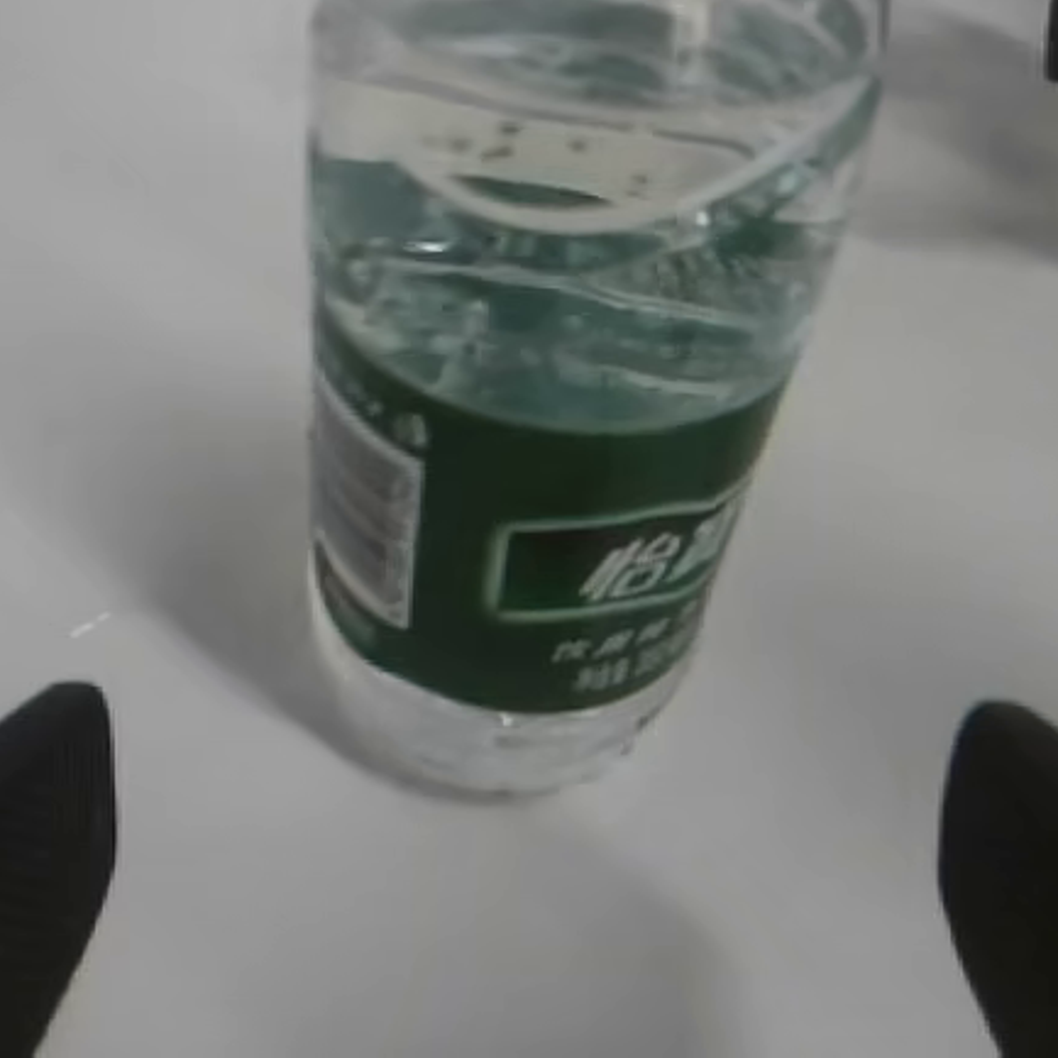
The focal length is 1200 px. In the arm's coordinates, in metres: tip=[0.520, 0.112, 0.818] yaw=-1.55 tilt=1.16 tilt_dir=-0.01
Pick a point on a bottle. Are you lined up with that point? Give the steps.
Bottle: pixel (570, 372)
Where the gripper would land if lowered straight down: (510, 978)
Gap right in the image: about 0.002 m
Gap up in the image: about 0.029 m
Image right, in the arm's axes = (cos(yaw), sin(yaw)) = (cos(-1.55), sin(-1.55)) = (0.021, -1.000)
Image up, in the arm's axes = (-sin(yaw), cos(yaw)) = (1.000, 0.021)
Move = gap right * image right + gap up * image up = 0.002 * (0.021, -1.000) + 0.029 * (1.000, 0.021) = (0.029, -0.001) m
New position = tip + move = (0.520, 0.112) + (0.029, -0.001) = (0.549, 0.111) m
Distance to move = sqrt(0.029^2 + (-0.001)^2) = 0.029 m
Lined up (within 0.02 m)? 0.029 >= 0.02, so no
